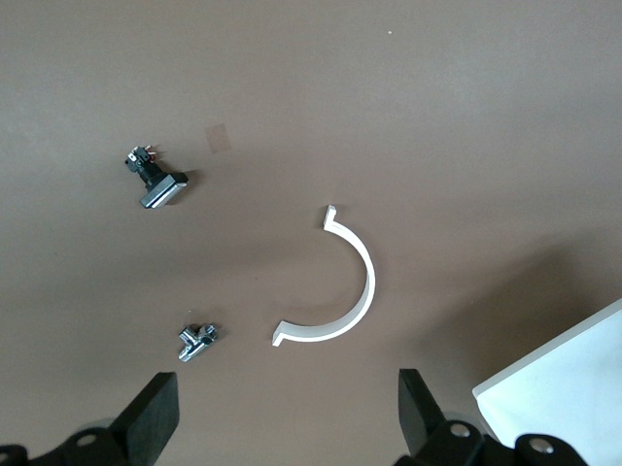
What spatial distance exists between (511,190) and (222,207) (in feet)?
1.126

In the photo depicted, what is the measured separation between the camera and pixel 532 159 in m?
0.432

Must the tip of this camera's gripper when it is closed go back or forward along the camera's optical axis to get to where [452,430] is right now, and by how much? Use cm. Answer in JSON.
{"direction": "back", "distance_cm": 6.0}

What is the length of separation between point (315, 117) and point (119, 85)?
215mm

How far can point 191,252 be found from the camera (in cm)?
46.3

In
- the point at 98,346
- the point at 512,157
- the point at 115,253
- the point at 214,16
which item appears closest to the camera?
the point at 214,16

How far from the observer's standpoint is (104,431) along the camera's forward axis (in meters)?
0.109

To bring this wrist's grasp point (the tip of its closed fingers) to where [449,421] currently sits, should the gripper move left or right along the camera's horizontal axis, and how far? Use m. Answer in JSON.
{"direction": "right", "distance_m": 0.049}

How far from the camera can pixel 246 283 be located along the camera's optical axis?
0.476 m

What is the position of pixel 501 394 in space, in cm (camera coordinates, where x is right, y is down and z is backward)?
(17.6, 14.9, -35.2)

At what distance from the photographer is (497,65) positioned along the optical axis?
402 mm

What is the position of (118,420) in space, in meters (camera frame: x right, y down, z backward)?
(-0.061, 0.057, -0.116)

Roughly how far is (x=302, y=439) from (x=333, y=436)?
4.6cm

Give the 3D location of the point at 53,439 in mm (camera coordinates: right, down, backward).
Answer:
(-381, 297, -548)

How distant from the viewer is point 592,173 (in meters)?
0.437

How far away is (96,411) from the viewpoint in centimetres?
53.5

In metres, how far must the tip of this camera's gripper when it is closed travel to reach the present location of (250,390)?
0.401

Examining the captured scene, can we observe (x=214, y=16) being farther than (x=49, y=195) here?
No

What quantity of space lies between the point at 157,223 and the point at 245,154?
0.448ft

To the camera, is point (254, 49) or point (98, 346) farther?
point (98, 346)

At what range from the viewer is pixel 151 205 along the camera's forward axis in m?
0.423

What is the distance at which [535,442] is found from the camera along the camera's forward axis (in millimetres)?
97

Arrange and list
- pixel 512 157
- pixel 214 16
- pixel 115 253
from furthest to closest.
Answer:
pixel 115 253, pixel 512 157, pixel 214 16

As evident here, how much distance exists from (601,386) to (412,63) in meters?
0.370

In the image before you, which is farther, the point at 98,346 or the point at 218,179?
the point at 98,346

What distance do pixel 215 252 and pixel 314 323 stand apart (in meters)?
0.157

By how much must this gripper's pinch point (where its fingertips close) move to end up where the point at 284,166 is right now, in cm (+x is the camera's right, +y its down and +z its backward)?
(-2.4, -14.3, -26.8)
